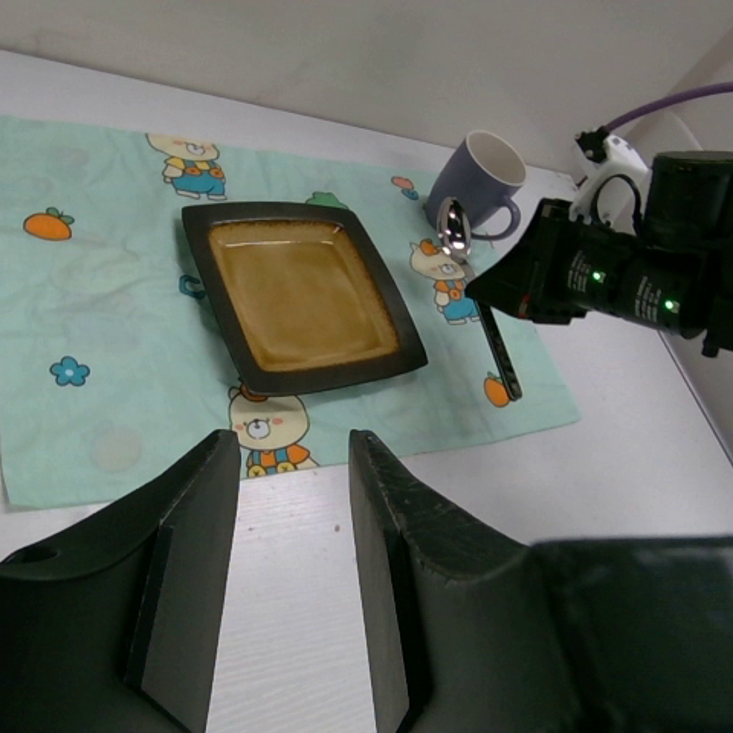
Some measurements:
* **the square dark-rimmed plate located at (307, 306) along-axis offset from the jaw tips (m):** 0.316
* **the square dark-rimmed plate located at (307, 306) lateral offset relative to the gripper (m; positive means right):** 0.001
